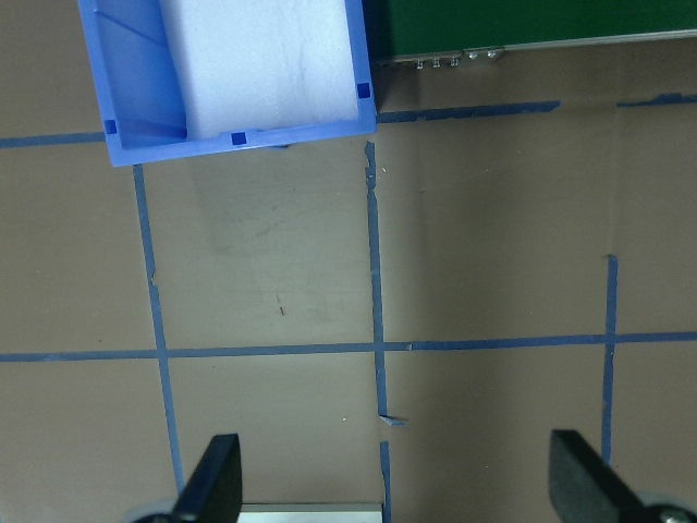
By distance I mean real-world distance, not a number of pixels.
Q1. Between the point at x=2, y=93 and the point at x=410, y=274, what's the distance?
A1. about 46 cm

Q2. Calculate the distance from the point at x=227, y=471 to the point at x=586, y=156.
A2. about 47 cm

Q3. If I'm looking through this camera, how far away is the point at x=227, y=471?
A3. about 13 cm

